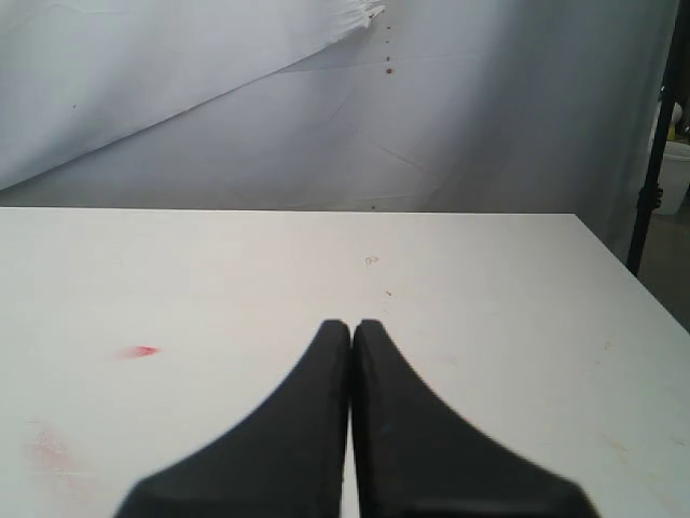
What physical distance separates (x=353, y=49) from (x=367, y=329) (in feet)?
2.825

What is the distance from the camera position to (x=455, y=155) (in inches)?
39.06

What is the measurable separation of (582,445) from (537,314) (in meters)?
0.156

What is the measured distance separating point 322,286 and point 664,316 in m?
0.329

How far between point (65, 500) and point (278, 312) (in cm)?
22.6

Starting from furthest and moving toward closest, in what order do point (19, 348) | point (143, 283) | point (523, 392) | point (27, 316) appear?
1. point (143, 283)
2. point (27, 316)
3. point (19, 348)
4. point (523, 392)

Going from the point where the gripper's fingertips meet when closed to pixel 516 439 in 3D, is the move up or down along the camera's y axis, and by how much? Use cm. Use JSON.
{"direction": "down", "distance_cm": 10.6}

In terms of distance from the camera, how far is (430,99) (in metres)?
0.945

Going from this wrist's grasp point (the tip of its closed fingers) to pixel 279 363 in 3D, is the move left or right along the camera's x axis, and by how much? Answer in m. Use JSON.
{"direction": "left", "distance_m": 0.054}

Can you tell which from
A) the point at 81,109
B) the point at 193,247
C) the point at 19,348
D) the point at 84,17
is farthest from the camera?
the point at 81,109

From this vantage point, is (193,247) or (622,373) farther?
(193,247)

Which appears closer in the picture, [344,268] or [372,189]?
[344,268]

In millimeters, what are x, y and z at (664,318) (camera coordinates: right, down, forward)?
(303, 77, 507)

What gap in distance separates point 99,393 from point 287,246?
10.57 inches

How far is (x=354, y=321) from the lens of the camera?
490 millimetres

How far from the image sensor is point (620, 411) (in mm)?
398

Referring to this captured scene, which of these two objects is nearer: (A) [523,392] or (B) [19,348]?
(A) [523,392]

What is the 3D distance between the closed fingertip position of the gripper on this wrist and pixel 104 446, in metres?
0.307

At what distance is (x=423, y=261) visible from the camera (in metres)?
0.594

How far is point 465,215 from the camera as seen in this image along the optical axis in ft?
2.338

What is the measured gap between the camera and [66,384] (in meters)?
0.410

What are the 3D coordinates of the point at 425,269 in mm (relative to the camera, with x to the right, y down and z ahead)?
(89, 34, 580)

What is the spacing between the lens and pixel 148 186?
39.10 inches

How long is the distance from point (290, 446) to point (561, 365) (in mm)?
427

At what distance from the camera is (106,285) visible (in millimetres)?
537

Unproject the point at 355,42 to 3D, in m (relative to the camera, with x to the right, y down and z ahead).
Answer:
(0.019, -0.329, 0.899)

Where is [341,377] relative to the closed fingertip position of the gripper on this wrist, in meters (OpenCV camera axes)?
(-0.002, -0.010, -0.030)
